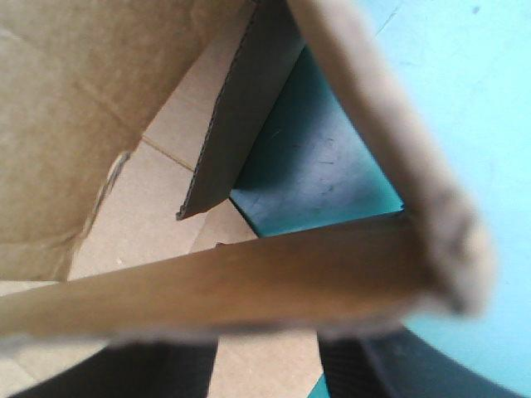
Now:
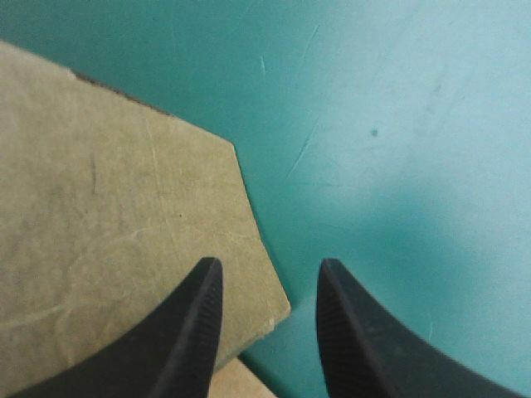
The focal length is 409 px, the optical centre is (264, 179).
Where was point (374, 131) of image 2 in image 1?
[476, 8]
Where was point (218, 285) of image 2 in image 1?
on the gripper
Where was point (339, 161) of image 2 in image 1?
[428, 38]
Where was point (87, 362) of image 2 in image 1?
on the gripper
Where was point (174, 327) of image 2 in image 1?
on the gripper
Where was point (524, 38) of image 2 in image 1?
out of view
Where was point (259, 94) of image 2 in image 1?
out of view
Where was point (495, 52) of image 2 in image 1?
out of view
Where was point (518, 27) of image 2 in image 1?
out of view
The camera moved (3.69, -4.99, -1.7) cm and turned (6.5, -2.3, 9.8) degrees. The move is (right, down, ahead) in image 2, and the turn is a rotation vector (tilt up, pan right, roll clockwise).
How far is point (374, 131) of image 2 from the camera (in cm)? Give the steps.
Match in image 1: (476, 8)
Lens distortion: small
Without the rotation = (476, 8) rotated by (-6.5, 2.3, -9.8) degrees = (459, 24)
Parallax in y = 24 - 131 = -107 px
Pixels from centre = 24 - 179 = -155 px
Depth = (focal length * move down - pixels from centre * move ahead) / parallax = (409 * (-4.99) - (-155) * (-1.7)) / (-107) = (-2040.91 - 263.5) / (-107) = -2304.41 / (-107) = 21.5 cm
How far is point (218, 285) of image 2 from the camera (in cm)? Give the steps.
Match in image 1: it moves with the camera, so can't triangulate
Depth: about 11.1 cm
